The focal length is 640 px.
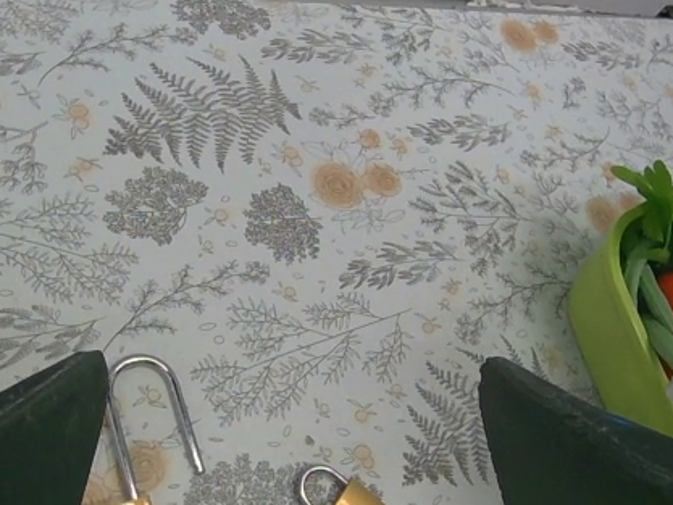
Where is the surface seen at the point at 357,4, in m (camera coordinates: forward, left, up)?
(0.585, -0.018, 0.222)

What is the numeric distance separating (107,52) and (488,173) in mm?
322

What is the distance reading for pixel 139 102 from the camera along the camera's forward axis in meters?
0.455

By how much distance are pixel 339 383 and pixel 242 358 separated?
68mm

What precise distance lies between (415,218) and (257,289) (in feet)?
0.486

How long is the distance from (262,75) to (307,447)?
291 millimetres

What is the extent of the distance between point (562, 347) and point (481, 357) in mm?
78

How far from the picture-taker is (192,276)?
41.4cm

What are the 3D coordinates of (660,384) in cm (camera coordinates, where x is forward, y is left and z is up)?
(42.1, -21.3, -8.7)

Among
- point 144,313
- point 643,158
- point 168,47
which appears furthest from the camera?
point 643,158

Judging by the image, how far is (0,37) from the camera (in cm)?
43.5

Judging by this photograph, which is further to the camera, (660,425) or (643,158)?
(643,158)

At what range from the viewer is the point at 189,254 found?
420 mm

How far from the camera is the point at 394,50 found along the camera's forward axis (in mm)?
578

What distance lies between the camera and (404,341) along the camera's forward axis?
1.492ft

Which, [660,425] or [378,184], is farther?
[378,184]

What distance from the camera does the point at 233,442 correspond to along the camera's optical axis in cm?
37.8

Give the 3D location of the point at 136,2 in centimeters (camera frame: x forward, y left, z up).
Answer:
(49.2, 15.5, 19.3)

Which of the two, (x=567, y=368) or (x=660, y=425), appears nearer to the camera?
(x=660, y=425)

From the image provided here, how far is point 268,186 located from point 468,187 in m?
0.176

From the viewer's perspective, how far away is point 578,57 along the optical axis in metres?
0.677

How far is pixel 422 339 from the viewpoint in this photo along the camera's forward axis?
0.461 metres

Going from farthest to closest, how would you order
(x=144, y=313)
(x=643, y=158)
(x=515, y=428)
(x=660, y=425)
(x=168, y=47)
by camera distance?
(x=643, y=158) → (x=168, y=47) → (x=660, y=425) → (x=144, y=313) → (x=515, y=428)
